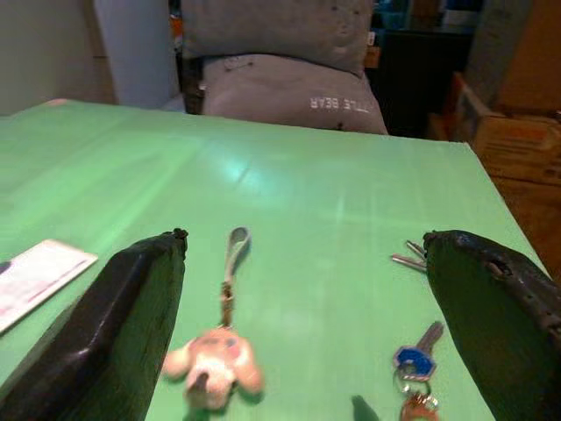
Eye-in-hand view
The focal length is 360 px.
1. If I drew a straight line from the point at (410,404) to the keys at (419,373), how long would it be? Report lengths in centimeters. Number only.
1.9
2. Next, the distance between the point at (548,205) and the point at (164,328). Report lengths in centimeters. Number only.
99.6
3. Any idea how far the point at (20,303) is from the point at (150,204)? Report lengths in centimeters. Number only.
12.8
4. The keys at (419,373) and the point at (20,303): which is further from the camera?
point at (20,303)
